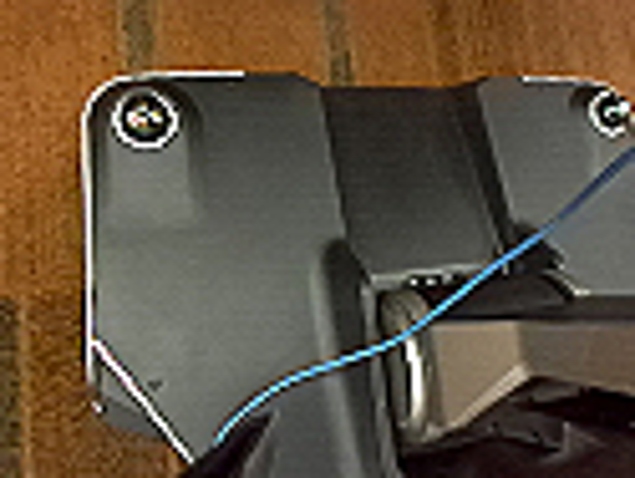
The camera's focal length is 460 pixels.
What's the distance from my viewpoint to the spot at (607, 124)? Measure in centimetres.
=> 54.6
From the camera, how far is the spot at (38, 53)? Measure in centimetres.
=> 69.1
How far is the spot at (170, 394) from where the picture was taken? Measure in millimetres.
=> 394
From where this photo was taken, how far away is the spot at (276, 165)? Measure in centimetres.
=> 45.2
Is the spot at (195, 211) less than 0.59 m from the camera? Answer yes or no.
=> Yes.
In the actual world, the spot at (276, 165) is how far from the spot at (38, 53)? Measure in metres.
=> 0.478
